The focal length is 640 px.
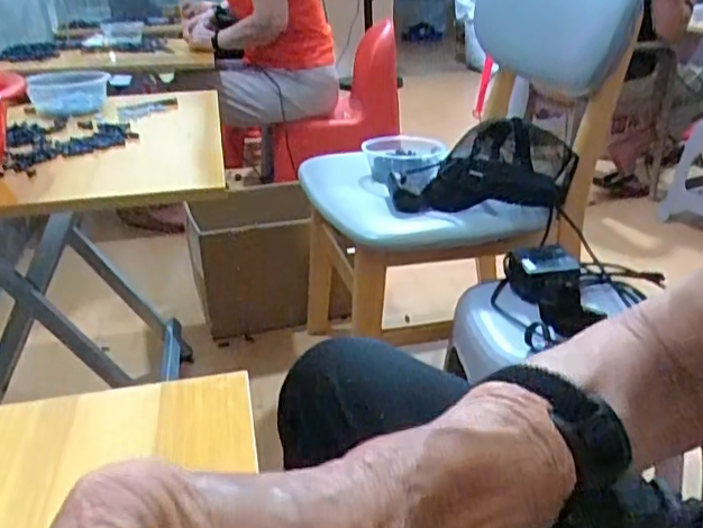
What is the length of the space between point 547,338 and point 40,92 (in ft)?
3.032

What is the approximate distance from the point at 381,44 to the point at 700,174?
103.1 centimetres

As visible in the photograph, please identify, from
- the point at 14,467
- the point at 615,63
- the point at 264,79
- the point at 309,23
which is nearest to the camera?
the point at 14,467

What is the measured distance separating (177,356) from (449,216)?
0.653 meters

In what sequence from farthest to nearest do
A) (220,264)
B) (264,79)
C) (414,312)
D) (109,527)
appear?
1. (264,79)
2. (414,312)
3. (220,264)
4. (109,527)

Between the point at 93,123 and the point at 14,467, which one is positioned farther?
the point at 93,123

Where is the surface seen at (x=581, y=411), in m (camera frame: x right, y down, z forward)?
(0.095, 0.061, 0.265)

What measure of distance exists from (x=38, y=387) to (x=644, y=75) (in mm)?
1767

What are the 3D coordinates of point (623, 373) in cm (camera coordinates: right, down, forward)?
(12.2, 4.9, 28.7)

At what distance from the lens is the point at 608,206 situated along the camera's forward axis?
80.11 inches

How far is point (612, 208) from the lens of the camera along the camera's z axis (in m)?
2.036

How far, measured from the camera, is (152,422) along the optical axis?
0.373 m

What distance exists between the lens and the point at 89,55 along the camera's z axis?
2013 mm

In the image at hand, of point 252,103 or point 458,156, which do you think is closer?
point 458,156

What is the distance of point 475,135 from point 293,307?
0.613 meters

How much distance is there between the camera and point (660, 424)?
0.304 metres

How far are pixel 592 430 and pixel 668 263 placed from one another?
1.601 metres

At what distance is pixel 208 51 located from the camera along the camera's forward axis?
76.83 inches

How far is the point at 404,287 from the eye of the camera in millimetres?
1391

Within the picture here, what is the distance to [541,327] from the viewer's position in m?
0.768

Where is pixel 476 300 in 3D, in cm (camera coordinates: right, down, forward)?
(17.7, 5.2, 90.3)

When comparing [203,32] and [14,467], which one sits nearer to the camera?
[14,467]

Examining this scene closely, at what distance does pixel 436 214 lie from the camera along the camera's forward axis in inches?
37.89
